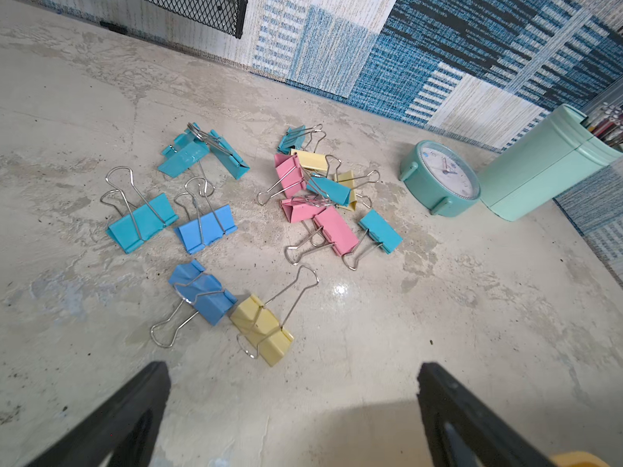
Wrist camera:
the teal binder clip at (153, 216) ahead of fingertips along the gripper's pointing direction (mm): 142
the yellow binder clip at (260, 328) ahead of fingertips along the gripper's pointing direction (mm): 86
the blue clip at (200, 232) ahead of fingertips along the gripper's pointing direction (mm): 142
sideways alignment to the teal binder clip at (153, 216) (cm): left: 12
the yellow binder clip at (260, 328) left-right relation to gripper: left
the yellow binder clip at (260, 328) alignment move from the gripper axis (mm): left: 28, then down: 70
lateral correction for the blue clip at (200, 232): left
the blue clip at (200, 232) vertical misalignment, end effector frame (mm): down: 21
